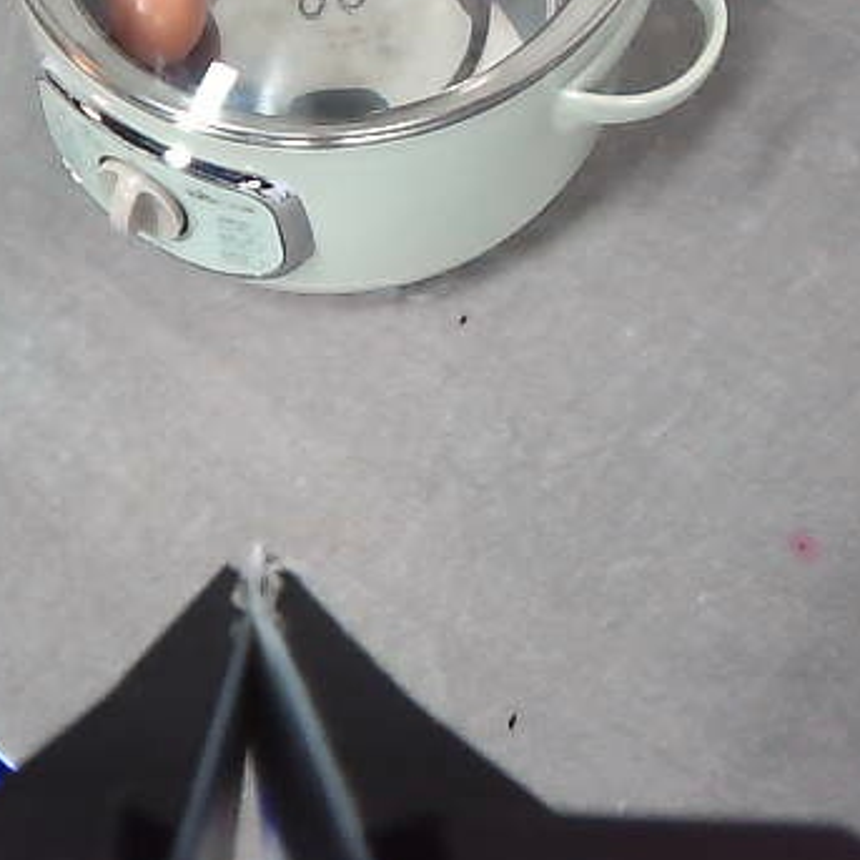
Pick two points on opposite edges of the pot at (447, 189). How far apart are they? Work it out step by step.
Physical size ≈ 23.9 cm
Opposite edges: (33, 35), (728, 35)
Size in the image = 728 - 33 = 695 px
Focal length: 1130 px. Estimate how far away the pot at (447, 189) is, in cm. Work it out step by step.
Distance = focal length * physical size / size in the image = 1130 * 23.9 / 695 = 38.9 cm
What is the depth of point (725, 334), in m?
0.474
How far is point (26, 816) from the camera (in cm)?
5.8
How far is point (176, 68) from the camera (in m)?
0.480
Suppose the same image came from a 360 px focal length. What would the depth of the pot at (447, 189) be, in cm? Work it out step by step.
Distance = focal length * physical size / size in the image = 360 * 23.9 / 695 = 12.4 cm
